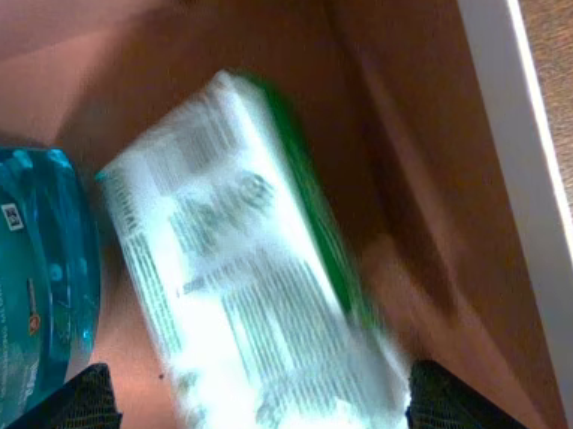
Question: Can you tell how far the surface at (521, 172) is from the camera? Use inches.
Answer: Approximately 3.0 inches.

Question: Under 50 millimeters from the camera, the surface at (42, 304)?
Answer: No

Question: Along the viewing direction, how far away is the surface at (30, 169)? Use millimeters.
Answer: Roughly 120 millimeters.

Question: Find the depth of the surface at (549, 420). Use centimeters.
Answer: Looks like 9.0 centimeters.

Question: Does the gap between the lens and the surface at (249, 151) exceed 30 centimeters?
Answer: No

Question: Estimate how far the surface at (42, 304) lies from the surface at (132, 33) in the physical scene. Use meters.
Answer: They're about 0.090 meters apart.

